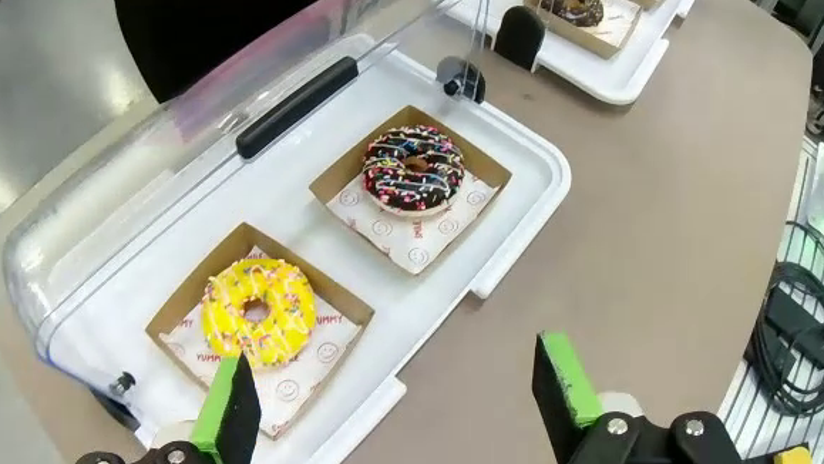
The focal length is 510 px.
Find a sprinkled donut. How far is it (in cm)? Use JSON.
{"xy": [413, 172], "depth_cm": 46.2}
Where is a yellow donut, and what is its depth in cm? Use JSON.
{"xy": [271, 340], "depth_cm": 38.0}
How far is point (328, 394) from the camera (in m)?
0.39
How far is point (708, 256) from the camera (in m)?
0.47
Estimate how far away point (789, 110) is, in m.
0.59
